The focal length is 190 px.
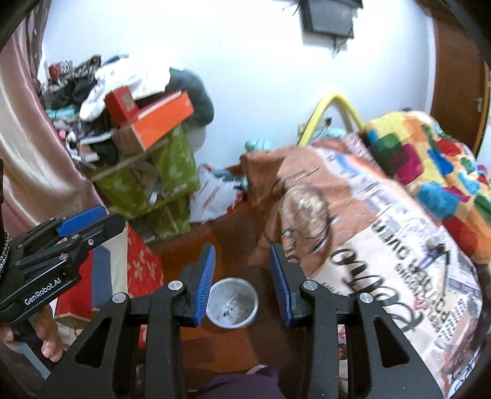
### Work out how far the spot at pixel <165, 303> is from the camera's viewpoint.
about 65 millimetres

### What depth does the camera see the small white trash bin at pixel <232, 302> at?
about 731 millimetres

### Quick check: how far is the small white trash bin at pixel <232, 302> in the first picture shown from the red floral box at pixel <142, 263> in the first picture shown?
about 413 millimetres

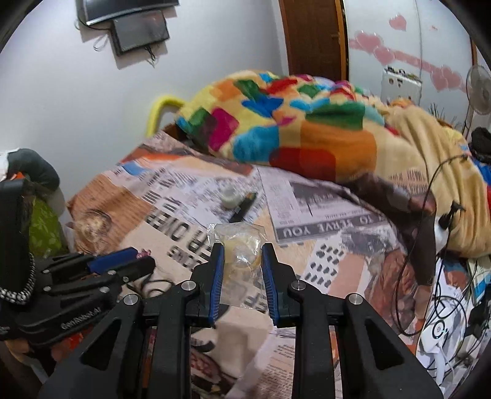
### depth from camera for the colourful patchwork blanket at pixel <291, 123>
about 423 millimetres

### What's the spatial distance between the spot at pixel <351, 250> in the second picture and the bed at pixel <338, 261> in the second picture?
about 31 millimetres

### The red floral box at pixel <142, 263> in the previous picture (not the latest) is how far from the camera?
about 695 millimetres

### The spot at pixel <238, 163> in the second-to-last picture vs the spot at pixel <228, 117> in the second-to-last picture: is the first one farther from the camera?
yes

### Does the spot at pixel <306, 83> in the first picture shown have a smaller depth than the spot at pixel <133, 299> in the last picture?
no

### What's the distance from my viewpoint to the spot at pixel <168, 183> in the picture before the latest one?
about 720 millimetres

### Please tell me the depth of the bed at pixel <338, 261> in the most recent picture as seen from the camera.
about 246 millimetres

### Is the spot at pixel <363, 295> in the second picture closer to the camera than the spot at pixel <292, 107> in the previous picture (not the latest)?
yes

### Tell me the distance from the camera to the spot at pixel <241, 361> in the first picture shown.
about 557 millimetres

